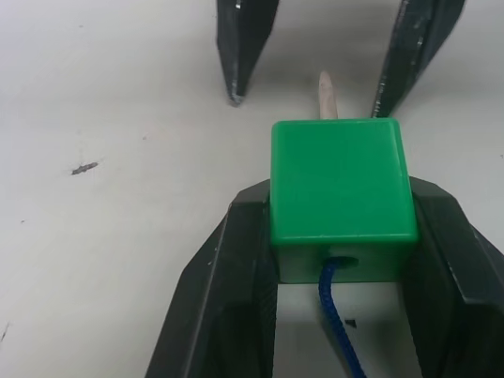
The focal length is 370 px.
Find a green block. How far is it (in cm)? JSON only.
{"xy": [343, 197], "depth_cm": 7.4}
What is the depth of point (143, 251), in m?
0.099
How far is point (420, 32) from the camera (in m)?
0.103
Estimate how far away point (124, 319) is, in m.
0.090
